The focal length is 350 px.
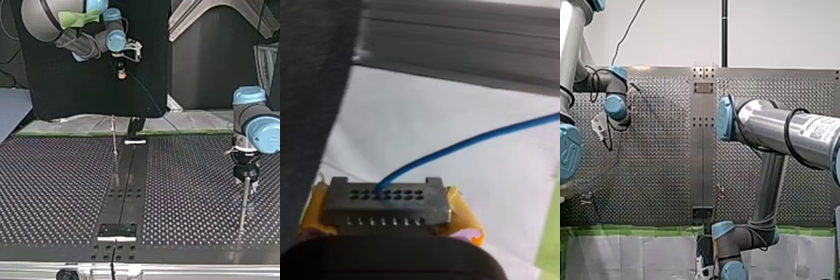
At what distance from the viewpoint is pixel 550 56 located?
380 mm

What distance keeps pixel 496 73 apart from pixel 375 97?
0.165 metres

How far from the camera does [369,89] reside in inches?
19.02

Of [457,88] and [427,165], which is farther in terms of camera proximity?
[427,165]

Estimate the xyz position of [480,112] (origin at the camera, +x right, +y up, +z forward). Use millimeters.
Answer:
(70, 32, 423)

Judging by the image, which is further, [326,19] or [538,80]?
[326,19]

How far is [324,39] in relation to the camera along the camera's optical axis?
1.434 ft

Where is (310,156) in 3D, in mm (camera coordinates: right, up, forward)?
(-172, -27, 540)

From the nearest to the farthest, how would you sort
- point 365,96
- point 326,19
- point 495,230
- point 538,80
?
point 538,80
point 326,19
point 495,230
point 365,96

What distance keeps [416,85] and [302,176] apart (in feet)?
0.815

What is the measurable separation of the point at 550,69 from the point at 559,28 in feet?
0.131

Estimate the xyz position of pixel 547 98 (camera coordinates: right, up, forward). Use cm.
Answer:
(13.3, 4.3, 38.9)

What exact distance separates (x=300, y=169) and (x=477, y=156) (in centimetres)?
27.8

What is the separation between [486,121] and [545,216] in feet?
0.418

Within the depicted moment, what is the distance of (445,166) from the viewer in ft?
1.523

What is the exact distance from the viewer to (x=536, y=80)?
0.392m

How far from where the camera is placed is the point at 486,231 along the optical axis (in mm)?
464

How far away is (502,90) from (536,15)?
0.081 metres

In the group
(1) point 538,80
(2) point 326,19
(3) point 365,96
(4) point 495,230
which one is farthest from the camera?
(3) point 365,96

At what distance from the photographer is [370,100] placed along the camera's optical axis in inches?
19.20

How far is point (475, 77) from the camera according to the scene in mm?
417

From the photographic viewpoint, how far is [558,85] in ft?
1.257

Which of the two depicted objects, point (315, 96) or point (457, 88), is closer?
point (457, 88)
